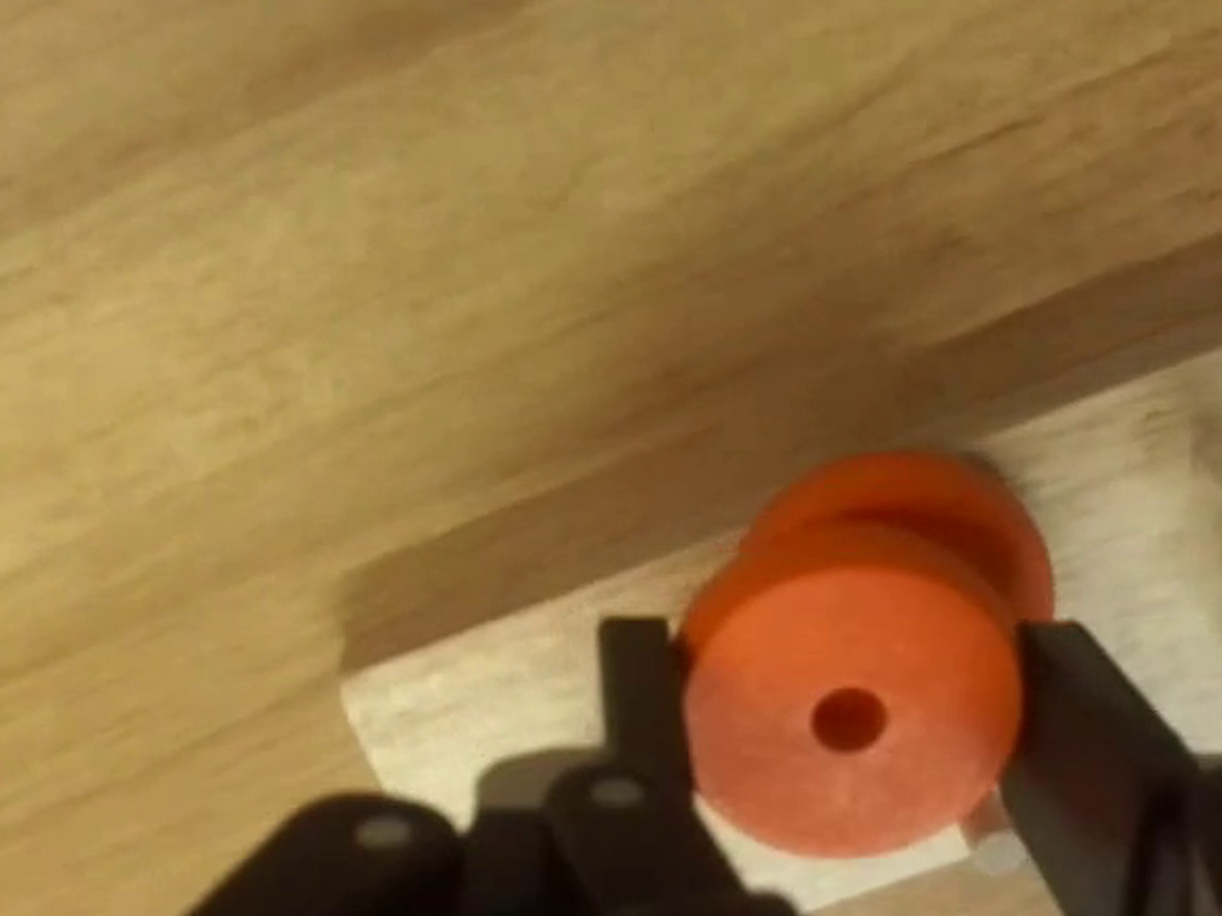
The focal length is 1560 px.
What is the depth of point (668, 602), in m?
0.189
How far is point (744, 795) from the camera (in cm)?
16.2
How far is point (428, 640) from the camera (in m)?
0.191
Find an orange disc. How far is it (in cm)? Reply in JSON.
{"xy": [851, 628], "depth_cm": 15.6}
